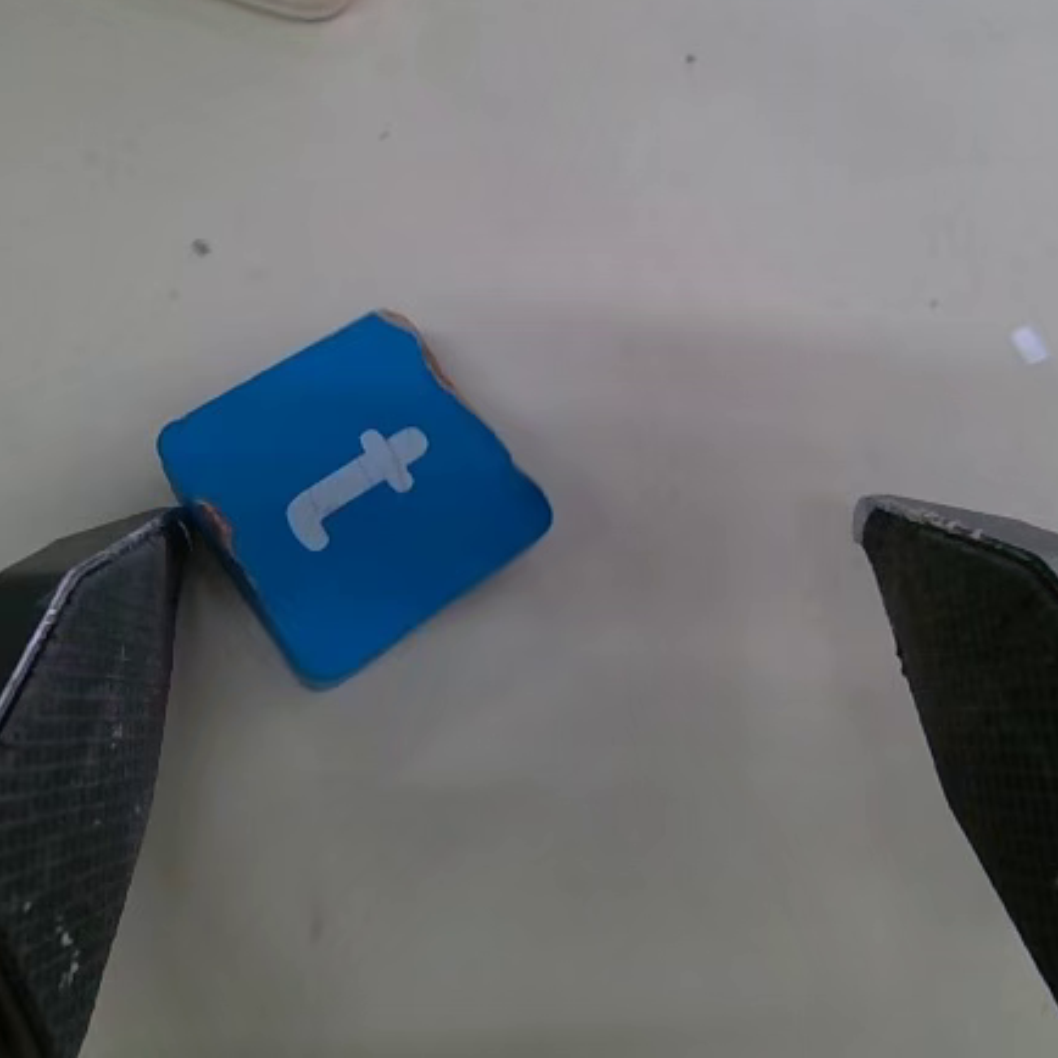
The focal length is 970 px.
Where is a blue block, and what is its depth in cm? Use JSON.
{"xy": [354, 496], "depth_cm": 10.0}
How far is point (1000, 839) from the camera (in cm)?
7.8
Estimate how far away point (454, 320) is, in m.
0.118
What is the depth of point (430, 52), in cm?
13.4
